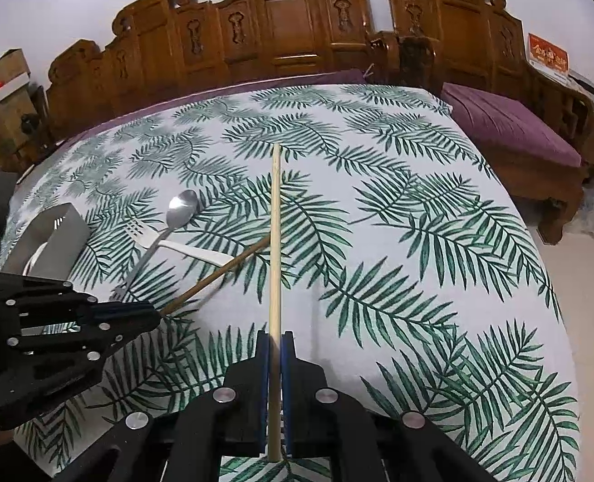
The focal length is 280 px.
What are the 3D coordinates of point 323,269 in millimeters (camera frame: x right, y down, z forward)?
(22, 24, 232)

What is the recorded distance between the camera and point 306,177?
32.7cm

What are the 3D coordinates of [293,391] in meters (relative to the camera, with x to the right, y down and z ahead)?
(-0.001, 0.048, 0.081)

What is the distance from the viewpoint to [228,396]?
0.072 m

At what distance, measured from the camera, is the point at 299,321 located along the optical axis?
0.663 ft

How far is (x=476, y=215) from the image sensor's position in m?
0.259

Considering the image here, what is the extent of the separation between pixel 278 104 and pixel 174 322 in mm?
480

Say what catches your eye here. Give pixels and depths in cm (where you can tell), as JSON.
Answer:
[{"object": "purple cushioned bench", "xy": [512, 134]}, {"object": "pale chopstick", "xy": [275, 238], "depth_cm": 16.2}]

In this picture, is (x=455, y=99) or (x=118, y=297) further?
(x=455, y=99)

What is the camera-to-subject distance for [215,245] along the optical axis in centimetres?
26.7

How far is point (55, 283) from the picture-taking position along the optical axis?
145mm

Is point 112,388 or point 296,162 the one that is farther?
point 296,162

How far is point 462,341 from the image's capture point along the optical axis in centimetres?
17.3

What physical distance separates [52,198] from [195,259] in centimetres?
50.2

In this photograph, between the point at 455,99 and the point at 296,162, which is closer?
the point at 296,162

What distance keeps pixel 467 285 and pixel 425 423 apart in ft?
0.587

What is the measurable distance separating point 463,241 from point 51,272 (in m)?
0.456

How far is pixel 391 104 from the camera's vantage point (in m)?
0.485
